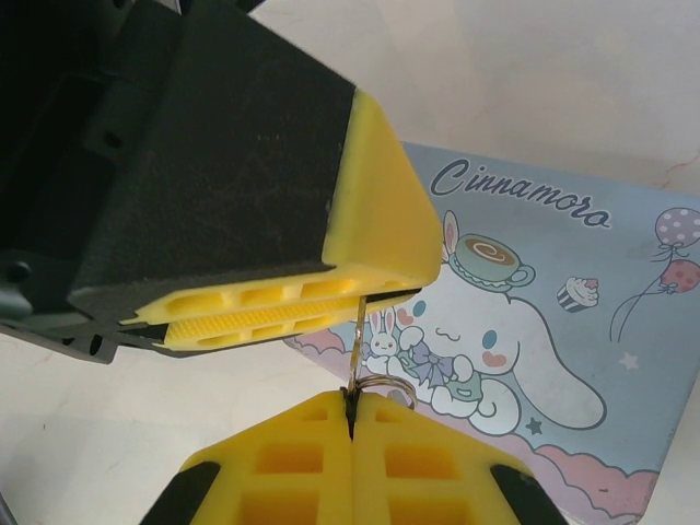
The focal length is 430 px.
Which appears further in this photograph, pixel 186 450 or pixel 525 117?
pixel 186 450

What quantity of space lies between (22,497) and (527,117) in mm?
543

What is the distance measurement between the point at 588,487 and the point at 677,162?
0.193 meters

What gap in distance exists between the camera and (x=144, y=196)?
0.201ft

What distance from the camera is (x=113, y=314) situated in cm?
6.6

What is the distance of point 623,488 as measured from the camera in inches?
5.61

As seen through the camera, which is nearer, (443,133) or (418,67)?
(443,133)

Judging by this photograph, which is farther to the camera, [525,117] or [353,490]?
[525,117]

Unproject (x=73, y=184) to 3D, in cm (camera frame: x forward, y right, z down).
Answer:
(7.2, -4.6, -1.3)

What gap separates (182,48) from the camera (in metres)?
0.071

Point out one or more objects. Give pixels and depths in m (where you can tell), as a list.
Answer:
- key [356, 345]
- pale blue cartoon tin [547, 328]: 0.171 m

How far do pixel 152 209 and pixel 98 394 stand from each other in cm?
41.6

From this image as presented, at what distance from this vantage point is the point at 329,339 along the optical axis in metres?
0.217

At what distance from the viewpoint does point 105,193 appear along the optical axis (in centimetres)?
7.3

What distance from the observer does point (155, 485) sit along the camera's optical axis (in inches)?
12.95

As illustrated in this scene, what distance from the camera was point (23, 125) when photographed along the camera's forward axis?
6.7 centimetres

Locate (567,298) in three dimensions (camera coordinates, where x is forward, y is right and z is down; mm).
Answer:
(172, 89, 15)
